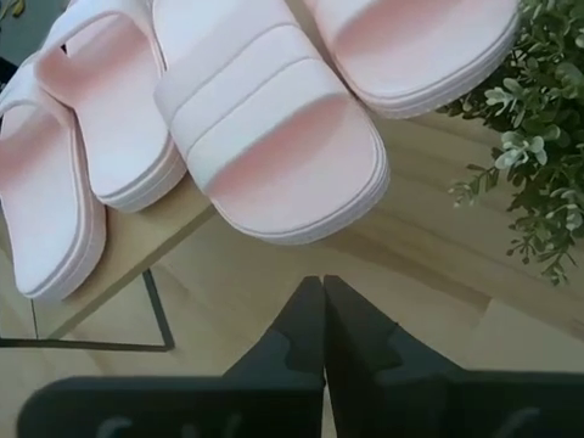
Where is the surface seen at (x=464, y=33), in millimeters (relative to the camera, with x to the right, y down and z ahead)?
(76, -82, 175)

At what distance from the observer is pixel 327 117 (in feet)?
0.642

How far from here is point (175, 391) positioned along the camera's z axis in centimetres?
3.4

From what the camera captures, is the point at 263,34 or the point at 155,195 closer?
the point at 263,34

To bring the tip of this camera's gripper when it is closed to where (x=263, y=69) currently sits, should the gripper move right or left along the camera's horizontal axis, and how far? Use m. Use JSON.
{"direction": "left", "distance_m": 0.023}

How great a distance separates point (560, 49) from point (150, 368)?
1.438 ft

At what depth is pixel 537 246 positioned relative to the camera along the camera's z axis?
0.194 m

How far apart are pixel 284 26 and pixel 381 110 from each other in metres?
0.064

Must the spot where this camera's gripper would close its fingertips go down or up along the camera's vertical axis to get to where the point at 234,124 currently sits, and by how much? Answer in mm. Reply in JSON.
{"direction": "up", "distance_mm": 67}

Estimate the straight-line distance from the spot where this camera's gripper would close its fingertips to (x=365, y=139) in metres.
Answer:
0.103

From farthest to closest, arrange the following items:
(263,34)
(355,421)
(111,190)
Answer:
(111,190) → (263,34) → (355,421)

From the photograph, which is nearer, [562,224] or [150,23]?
[562,224]

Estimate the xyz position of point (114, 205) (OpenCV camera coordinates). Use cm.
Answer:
(-11.7, -0.9, 25.8)

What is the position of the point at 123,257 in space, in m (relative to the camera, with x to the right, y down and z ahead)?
(-0.121, 0.027, 0.280)

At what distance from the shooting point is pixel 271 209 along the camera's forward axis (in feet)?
0.654

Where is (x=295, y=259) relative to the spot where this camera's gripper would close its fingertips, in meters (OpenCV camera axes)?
(-0.006, 0.020, 0.273)

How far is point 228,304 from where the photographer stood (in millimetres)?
401

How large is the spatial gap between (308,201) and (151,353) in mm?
327

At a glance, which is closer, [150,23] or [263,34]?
[263,34]

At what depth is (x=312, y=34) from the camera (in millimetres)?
215

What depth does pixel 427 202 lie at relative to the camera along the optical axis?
13.35 inches

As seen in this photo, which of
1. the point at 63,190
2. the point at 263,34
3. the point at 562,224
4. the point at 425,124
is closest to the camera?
the point at 562,224

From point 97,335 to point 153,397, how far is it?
1.672 feet

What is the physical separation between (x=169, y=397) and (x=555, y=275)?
0.202 meters

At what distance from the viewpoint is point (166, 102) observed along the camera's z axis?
222 millimetres

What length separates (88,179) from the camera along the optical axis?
29.5 centimetres

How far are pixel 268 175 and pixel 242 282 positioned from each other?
0.723ft
